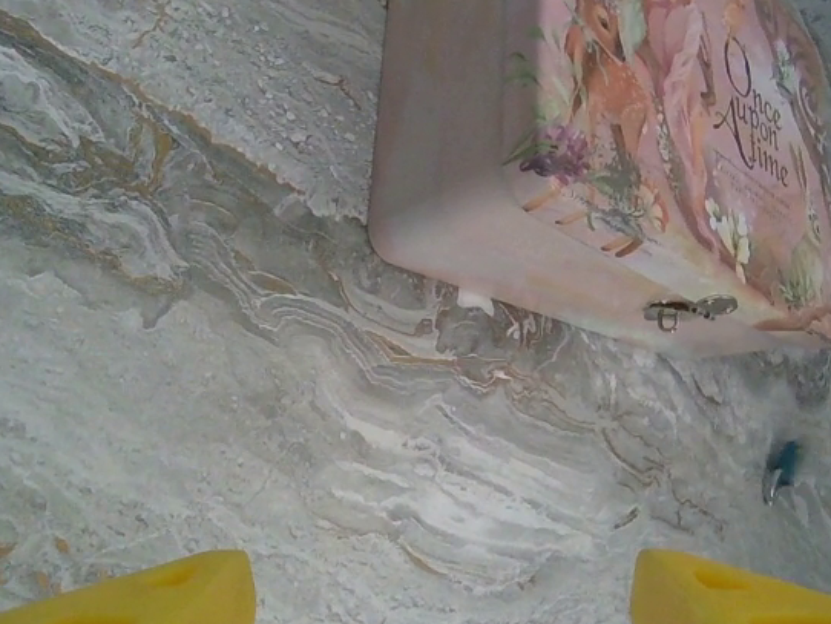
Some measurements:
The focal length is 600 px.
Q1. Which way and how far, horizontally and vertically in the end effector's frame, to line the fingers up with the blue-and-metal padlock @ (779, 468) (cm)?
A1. The gripper should go 25.8 cm to the right and 19.9 cm down.

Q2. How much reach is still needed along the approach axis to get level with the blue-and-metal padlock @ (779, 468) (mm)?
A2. Approx. 297 mm.

